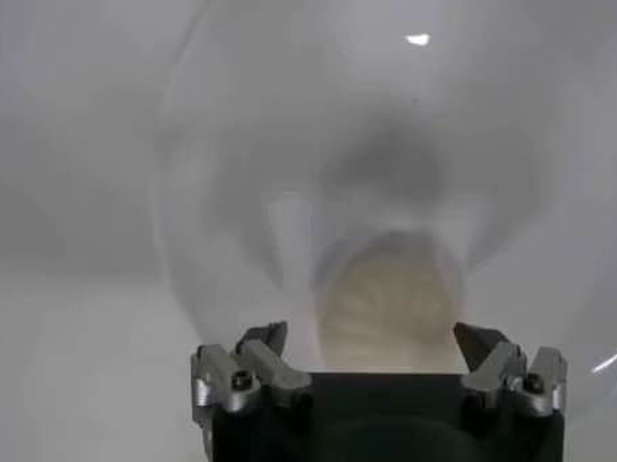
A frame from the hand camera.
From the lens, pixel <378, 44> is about 25.7 cm away.
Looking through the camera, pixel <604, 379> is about 27.3 cm away.
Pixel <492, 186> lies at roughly 26.6 cm from the camera.
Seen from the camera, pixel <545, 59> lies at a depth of 25.8 cm.
